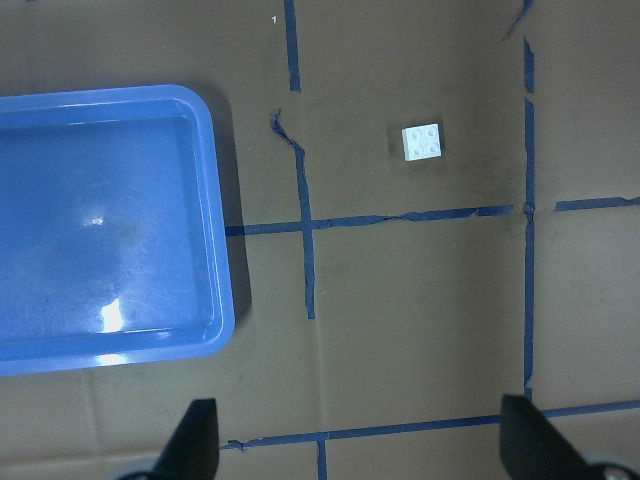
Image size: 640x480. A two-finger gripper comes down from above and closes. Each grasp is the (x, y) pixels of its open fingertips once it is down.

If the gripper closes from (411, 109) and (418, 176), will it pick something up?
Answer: Yes

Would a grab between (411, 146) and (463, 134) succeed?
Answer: No

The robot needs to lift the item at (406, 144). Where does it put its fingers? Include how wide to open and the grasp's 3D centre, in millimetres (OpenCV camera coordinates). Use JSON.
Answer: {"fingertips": [[392, 147], [445, 138]], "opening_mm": 54, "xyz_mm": [98, -98, 471]}

